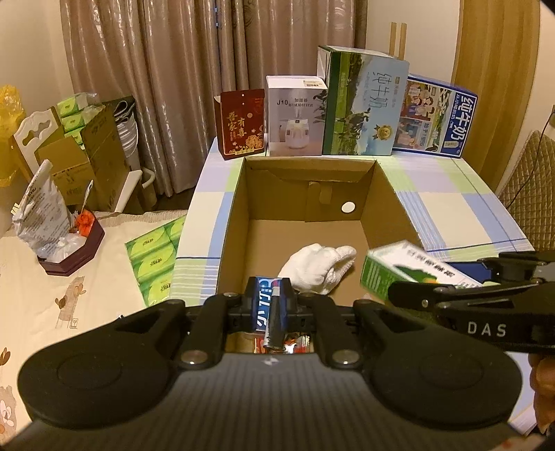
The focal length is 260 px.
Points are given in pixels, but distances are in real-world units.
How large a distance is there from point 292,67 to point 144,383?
151.9cm

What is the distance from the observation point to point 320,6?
1.060 m

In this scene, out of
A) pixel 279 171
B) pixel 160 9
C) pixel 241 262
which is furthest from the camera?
pixel 160 9

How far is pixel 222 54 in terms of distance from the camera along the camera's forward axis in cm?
118.5

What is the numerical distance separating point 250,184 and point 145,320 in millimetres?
351

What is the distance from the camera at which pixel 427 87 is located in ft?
1.760

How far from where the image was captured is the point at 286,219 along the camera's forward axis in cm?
46.5

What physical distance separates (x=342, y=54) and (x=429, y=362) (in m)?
0.579

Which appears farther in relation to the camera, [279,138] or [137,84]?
[137,84]

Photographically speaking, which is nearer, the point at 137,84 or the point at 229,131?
the point at 229,131

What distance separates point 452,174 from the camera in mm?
597

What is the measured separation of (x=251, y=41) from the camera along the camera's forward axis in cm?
117.6

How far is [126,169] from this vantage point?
1204mm

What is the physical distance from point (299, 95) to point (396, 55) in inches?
28.73

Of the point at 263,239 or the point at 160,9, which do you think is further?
the point at 160,9

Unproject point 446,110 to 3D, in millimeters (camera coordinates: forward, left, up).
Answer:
(567, -507, 314)

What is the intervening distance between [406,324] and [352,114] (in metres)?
0.590

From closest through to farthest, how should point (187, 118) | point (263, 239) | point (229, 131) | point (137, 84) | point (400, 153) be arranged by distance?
1. point (263, 239)
2. point (229, 131)
3. point (400, 153)
4. point (137, 84)
5. point (187, 118)

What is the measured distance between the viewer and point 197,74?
4.171 feet

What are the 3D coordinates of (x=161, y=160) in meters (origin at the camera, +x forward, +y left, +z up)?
(1.555, 0.715, 0.387)

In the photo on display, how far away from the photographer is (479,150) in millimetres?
758

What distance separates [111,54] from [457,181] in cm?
181.4

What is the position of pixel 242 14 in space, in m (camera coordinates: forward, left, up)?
(1.050, 0.147, 1.092)
